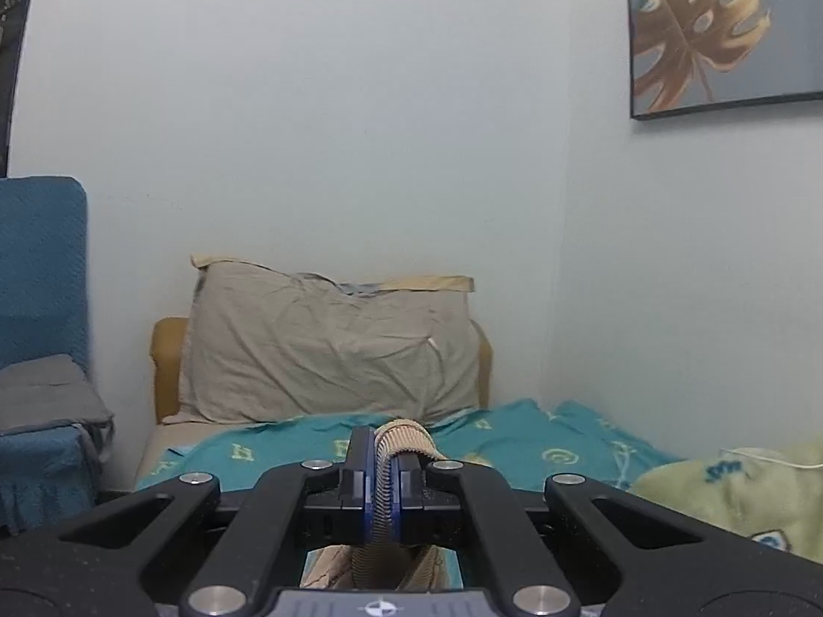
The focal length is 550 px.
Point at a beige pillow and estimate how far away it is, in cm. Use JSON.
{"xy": [274, 347], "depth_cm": 115.0}
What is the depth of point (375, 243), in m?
1.394
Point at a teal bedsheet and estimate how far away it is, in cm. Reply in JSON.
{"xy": [530, 444], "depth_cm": 112.6}
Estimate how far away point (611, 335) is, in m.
1.330
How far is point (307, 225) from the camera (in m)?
1.347
